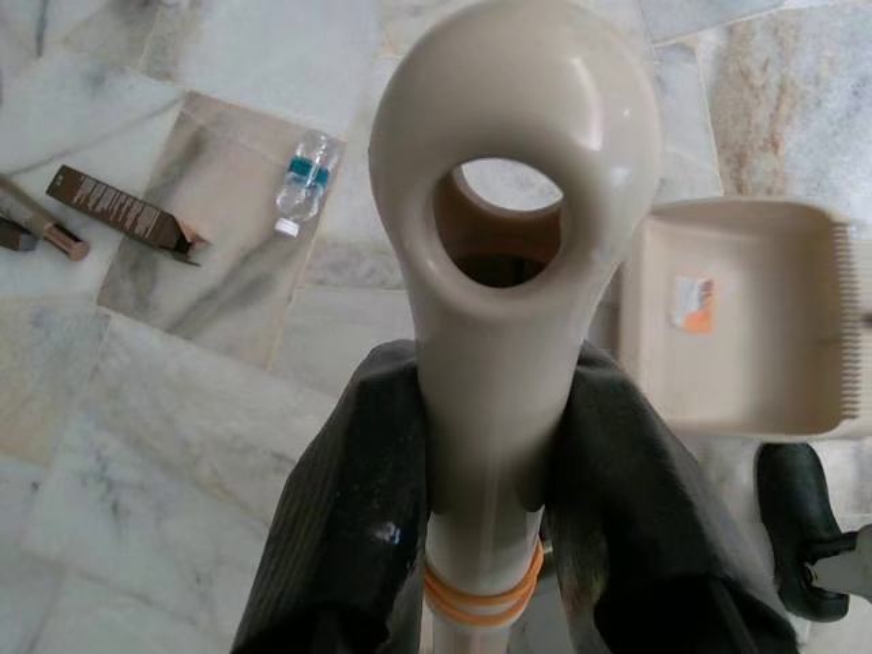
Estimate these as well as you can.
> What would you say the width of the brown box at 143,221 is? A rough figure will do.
Approximately 44 mm
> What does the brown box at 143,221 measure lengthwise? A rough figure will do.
Approximately 200 mm
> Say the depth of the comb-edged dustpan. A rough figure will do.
Approximately 596 mm
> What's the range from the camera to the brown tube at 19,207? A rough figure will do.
Approximately 707 mm
